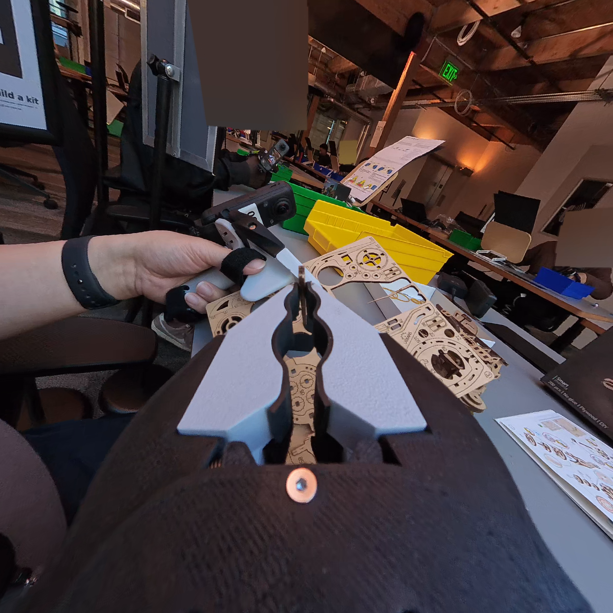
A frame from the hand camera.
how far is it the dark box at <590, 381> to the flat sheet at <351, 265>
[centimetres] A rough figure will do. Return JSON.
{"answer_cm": 40}
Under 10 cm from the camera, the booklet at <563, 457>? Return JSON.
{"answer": false}
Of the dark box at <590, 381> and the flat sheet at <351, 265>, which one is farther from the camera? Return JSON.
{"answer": "dark box"}
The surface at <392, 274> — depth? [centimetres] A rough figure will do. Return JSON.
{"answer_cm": 24}
